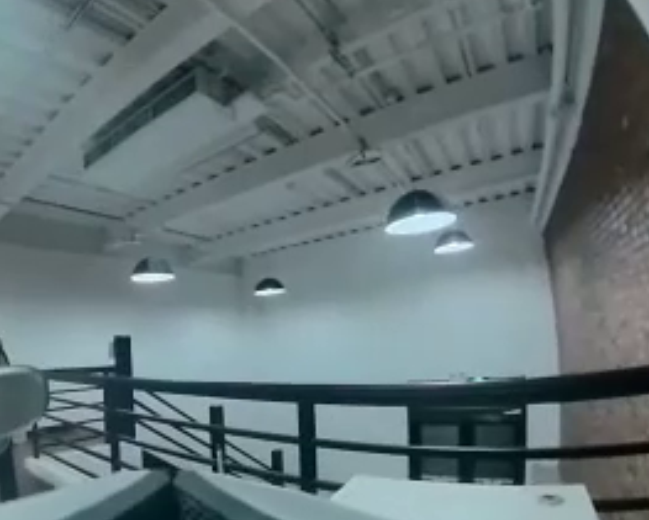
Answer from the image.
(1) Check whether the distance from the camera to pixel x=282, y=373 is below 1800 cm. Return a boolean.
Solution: true
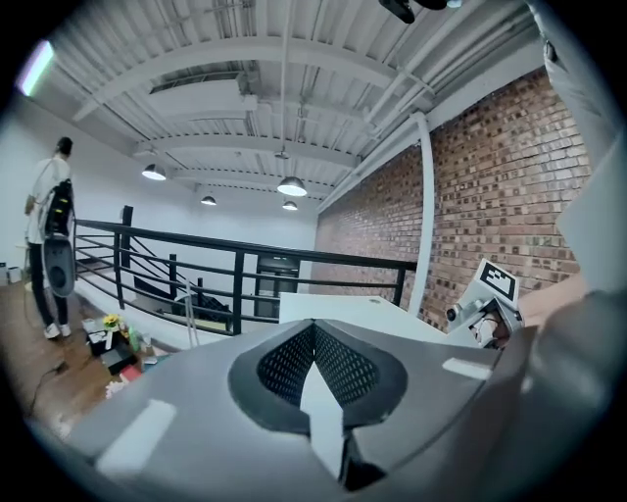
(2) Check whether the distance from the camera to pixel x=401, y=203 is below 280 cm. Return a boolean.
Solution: true
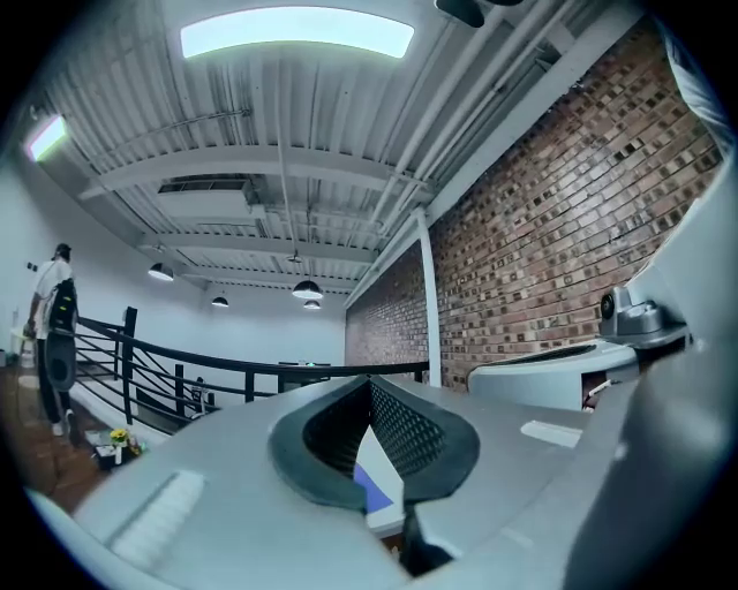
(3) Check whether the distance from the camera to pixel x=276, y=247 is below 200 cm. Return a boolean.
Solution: false
